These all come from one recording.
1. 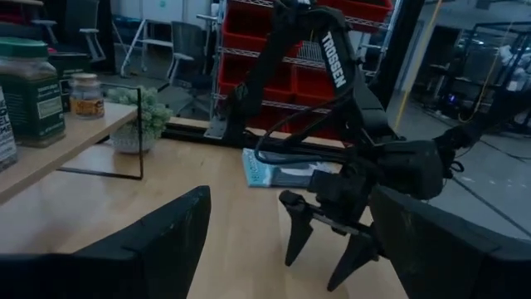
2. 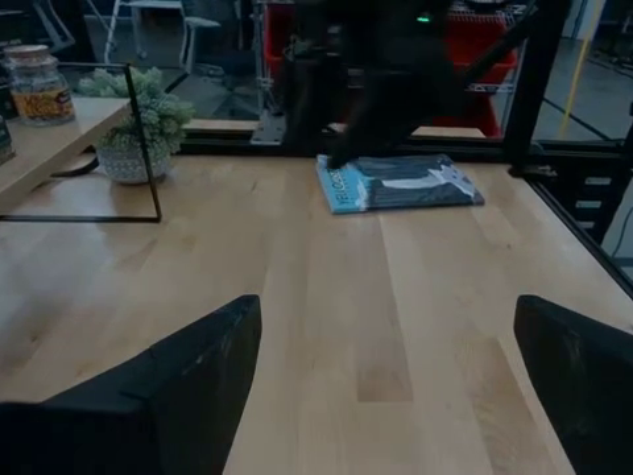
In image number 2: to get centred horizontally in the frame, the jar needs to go right.
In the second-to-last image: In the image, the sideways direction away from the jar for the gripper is right.
